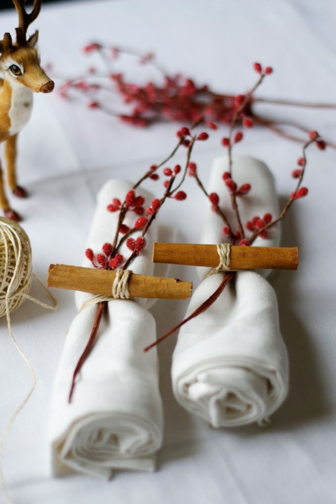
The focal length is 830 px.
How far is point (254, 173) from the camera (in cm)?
55.5
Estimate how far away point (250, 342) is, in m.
0.433
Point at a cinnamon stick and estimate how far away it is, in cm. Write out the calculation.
Pixel: (108, 279)
Edges: (48, 275), (190, 291)
Apparent size = sqrt((190 - 48)^2 + (291 - 275)^2) = 143 px
True size ≈ 8.1 cm
Depth = focal length * true size / apparent size = 830 * 8.1 / 143 = 47.0 cm
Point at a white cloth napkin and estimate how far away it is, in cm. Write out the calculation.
Pixel: (110, 372)
Edges: (100, 474), (126, 182)
Apparent size = sqrt((126 - 100)^2 + (474 - 182)^2) = 293 px
True size ≈ 15.3 cm
Depth = focal length * true size / apparent size = 830 * 15.3 / 293 = 43.3 cm
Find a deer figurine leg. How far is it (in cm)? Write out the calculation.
Pixel: (12, 166)
Edges: (9, 137), (18, 197)
Apparent size = sqrt((18 - 9)^2 + (197 - 137)^2) = 61 px
True size ≈ 4.2 cm
Depth = focal length * true size / apparent size = 830 * 4.2 / 61 = 57.1 cm
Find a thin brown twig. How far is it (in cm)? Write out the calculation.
Pixel: (87, 346)
Edges: (68, 402), (104, 301)
Apparent size = sqrt((104 - 68)^2 + (402 - 301)^2) = 107 px
True size ≈ 5.9 cm
Depth = focal length * true size / apparent size = 830 * 5.9 / 107 = 45.8 cm
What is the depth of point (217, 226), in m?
0.522
